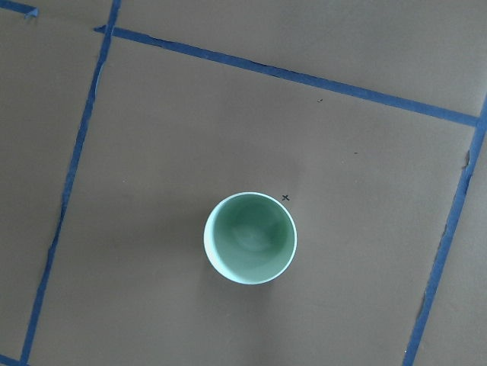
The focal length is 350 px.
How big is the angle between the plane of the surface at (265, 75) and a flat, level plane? ~0 degrees
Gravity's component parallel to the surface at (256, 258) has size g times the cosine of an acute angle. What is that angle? ~8 degrees
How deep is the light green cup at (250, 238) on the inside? ~8 centimetres
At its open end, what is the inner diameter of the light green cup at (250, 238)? ~7 centimetres
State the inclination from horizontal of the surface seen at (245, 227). ~2 degrees
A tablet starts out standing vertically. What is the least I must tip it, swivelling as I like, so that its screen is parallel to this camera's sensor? ~83 degrees
